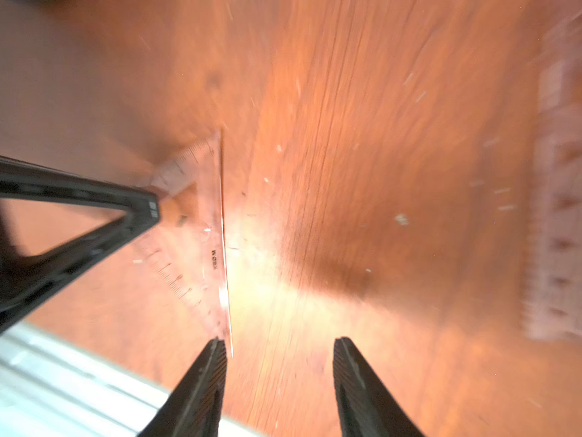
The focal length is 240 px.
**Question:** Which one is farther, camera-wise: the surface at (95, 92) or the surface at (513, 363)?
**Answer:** The surface at (95, 92).

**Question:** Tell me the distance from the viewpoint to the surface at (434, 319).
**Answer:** 13.8cm.

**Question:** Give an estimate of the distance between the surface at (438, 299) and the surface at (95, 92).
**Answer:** 24.2cm.

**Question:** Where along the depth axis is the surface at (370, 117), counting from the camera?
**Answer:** 12.9cm.

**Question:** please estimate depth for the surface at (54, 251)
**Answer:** 11.4cm.

